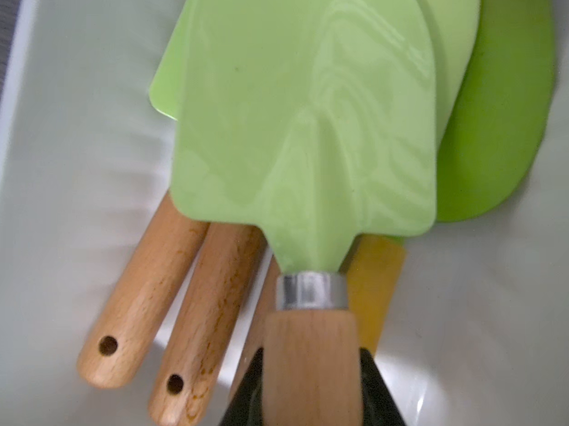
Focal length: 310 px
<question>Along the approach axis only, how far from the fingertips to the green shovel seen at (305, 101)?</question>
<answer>2.3 cm</answer>
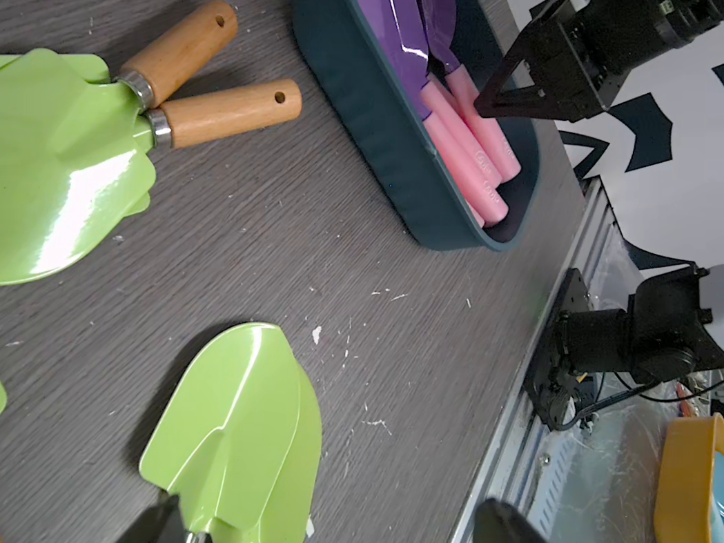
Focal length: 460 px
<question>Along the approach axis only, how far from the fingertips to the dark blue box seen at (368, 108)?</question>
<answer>25.9 cm</answer>
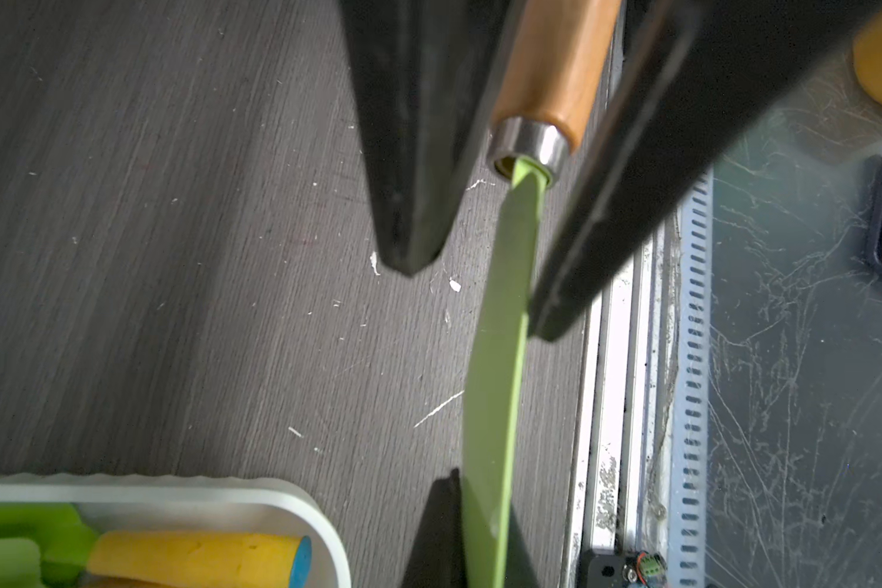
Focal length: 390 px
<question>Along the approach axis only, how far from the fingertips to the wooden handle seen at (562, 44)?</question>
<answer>3.3 cm</answer>
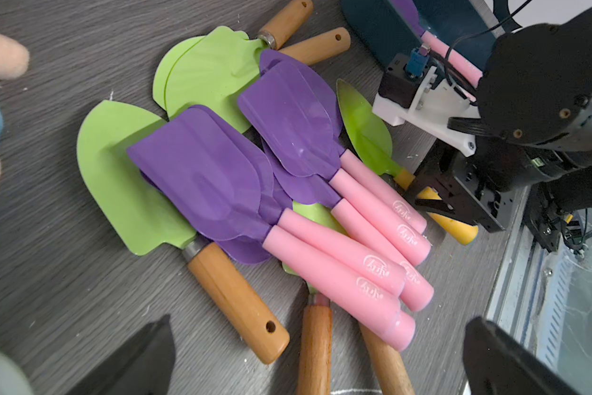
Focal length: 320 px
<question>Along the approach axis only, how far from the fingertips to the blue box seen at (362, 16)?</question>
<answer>32.2 cm</answer>
